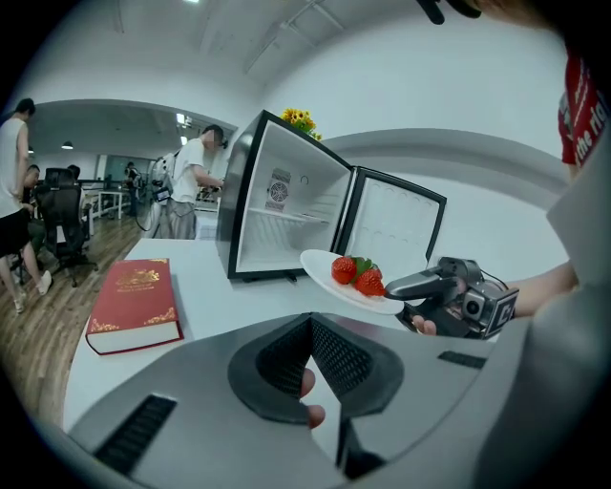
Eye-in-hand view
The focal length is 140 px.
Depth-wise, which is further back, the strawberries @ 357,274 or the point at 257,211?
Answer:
the point at 257,211
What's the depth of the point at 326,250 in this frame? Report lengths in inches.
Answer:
~24.3in
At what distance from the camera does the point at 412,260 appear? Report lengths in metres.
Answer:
~0.531m
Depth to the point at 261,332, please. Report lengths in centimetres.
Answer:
~7.6cm
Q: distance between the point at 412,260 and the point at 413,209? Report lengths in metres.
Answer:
~0.212m
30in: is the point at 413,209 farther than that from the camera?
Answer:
no
